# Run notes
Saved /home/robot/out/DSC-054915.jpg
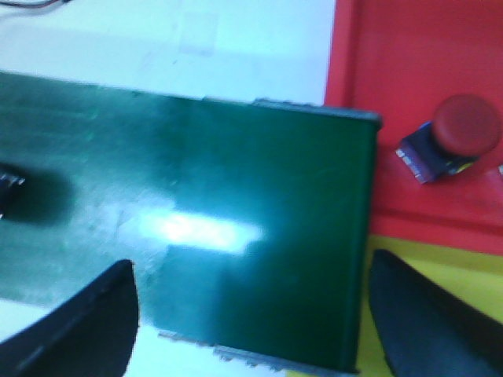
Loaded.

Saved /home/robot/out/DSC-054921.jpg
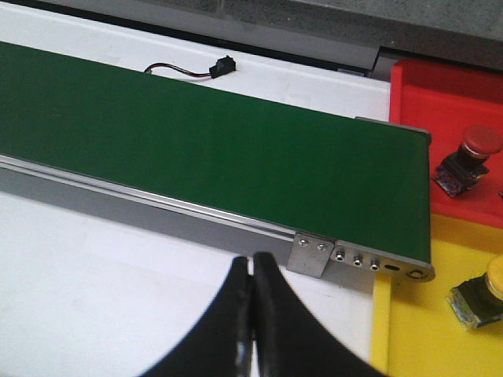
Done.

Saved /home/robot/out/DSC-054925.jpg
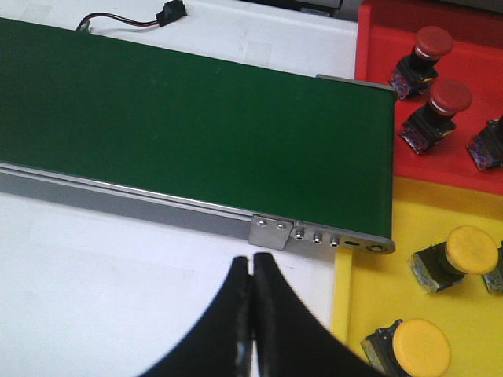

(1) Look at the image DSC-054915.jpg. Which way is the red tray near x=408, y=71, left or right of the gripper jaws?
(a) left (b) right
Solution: (b)
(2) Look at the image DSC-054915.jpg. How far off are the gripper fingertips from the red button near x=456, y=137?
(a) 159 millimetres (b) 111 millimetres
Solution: (a)
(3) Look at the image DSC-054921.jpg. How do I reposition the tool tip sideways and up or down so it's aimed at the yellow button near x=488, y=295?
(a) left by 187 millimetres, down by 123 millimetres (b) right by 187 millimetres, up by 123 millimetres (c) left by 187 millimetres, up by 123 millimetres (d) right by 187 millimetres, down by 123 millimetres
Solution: (d)
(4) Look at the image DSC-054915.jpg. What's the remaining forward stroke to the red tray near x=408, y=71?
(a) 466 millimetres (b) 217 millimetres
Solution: (b)
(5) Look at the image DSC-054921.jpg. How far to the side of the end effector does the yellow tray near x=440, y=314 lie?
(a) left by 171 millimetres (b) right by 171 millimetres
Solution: (b)
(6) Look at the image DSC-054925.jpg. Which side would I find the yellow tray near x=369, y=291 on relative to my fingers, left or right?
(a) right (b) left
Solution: (a)
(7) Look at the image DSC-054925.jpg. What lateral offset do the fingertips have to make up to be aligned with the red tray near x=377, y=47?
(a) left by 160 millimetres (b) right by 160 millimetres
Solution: (b)
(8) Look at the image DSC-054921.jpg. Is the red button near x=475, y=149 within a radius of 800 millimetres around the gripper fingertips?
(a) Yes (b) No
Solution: (a)
